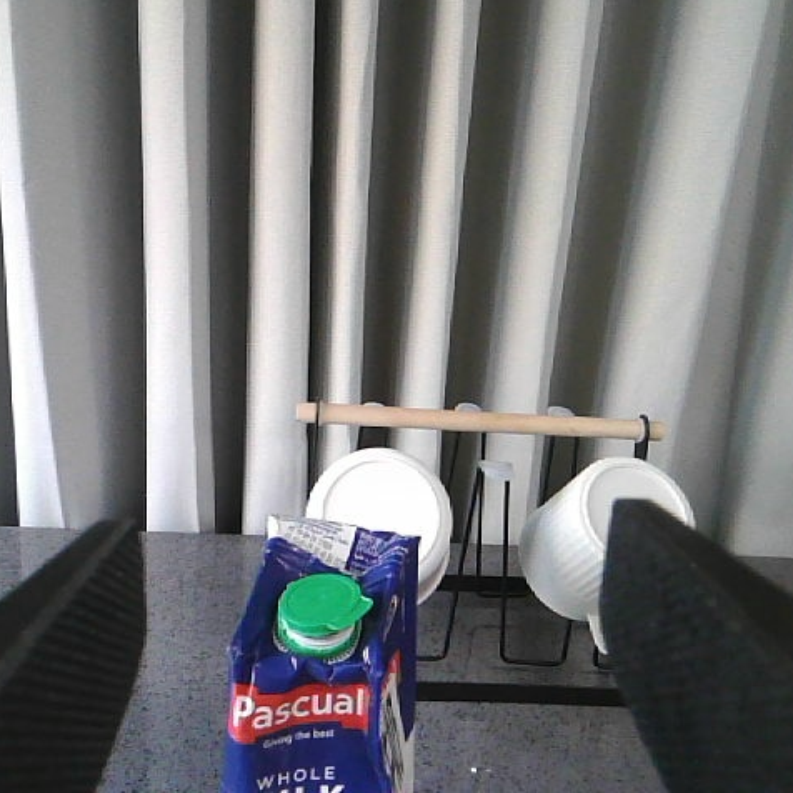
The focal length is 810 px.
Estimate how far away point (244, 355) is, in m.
0.691
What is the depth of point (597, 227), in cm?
66.2
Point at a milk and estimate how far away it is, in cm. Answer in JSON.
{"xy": [327, 677], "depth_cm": 28.3}
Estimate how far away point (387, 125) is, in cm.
60.5
